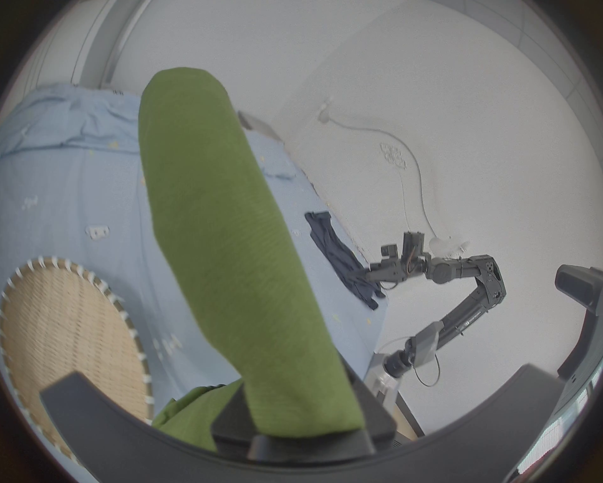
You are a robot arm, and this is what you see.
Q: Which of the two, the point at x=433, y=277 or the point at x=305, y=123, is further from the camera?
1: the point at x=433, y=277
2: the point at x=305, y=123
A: 2: the point at x=305, y=123
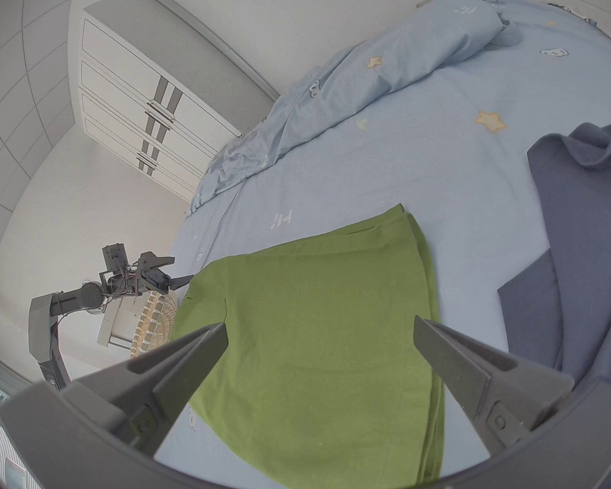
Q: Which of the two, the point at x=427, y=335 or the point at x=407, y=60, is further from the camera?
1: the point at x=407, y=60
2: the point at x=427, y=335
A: 1: the point at x=407, y=60
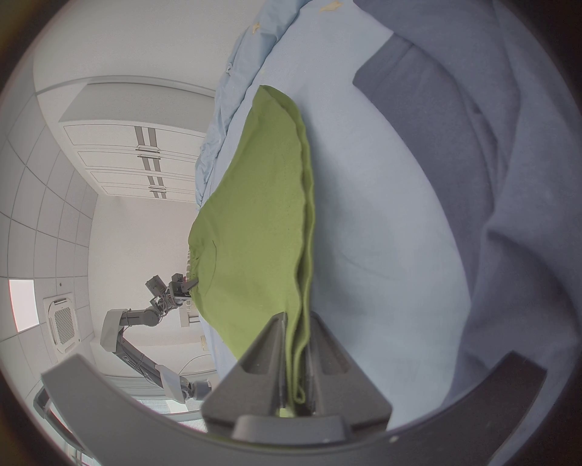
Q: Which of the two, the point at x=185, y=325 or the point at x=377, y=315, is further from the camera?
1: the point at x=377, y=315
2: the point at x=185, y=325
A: 2: the point at x=185, y=325
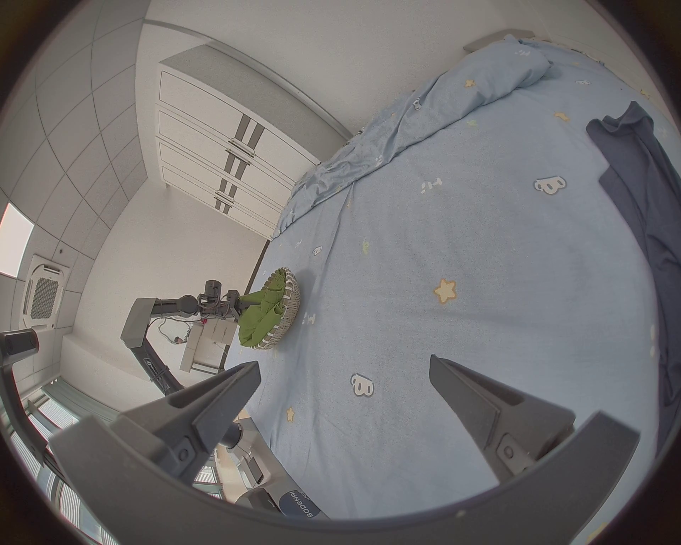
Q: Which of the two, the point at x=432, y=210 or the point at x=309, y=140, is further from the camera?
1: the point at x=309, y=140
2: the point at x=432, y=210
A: 1: the point at x=309, y=140
